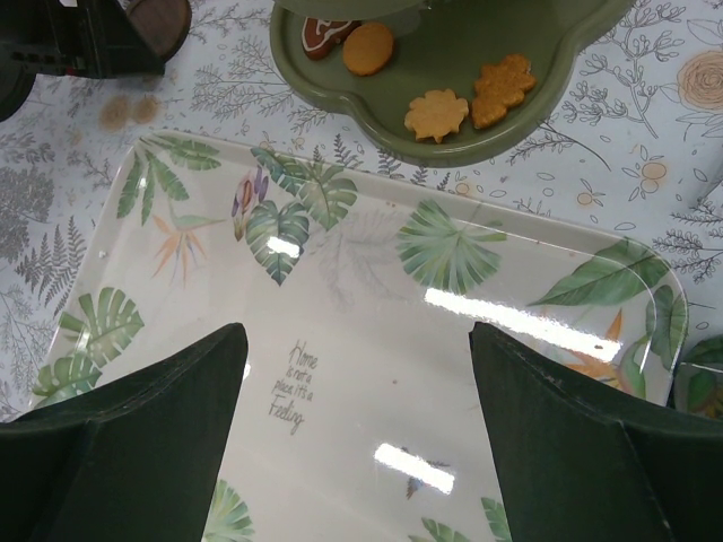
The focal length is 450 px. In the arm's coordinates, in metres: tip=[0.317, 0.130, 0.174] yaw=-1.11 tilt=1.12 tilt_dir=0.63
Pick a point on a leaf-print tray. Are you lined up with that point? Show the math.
Leaf-print tray: pixel (357, 277)
Spot straight below the gripper: (438, 352)
Offset right in the picture ≈ -0.056 m
Offset up in the picture ≈ 0.054 m
Picture right, in the arm's axes = (cos(yaw), sin(yaw)) = (cos(-1.11), sin(-1.11)) = (0.445, -0.896)
Picture up, in the arm's axes = (-sin(yaw), cos(yaw)) = (0.896, 0.445)
Move = offset right × picture right + offset up × picture up = -0.056 × (0.445, -0.896) + 0.054 × (0.896, 0.445) = (0.023, 0.074) m
Goal = tip + move = (0.317, 0.130) + (0.023, 0.074) = (0.340, 0.204) m
Distance to move = √(0.023² + 0.074²) = 0.077 m
Lined up (within 0.02 m)? 0.077 ≥ 0.02, so no
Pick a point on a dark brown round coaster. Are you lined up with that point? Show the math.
Dark brown round coaster: pixel (162, 22)
Spot straight below the gripper: (438, 352)
Offset right in the picture ≈ -0.256 m
Offset up in the picture ≈ 0.319 m
Picture right, in the arm's axes = (cos(yaw), sin(yaw)) = (cos(-1.11), sin(-1.11)) = (0.445, -0.896)
Picture up, in the arm's axes = (-sin(yaw), cos(yaw)) = (0.896, 0.445)
Move = offset right × picture right + offset up × picture up = -0.256 × (0.445, -0.896) + 0.319 × (0.896, 0.445) = (0.172, 0.371) m
Goal = tip + move = (0.317, 0.130) + (0.172, 0.371) = (0.489, 0.501) m
Distance to move = √(0.172² + 0.371²) = 0.409 m
Lined up (within 0.02 m)? 0.409 ≥ 0.02, so no
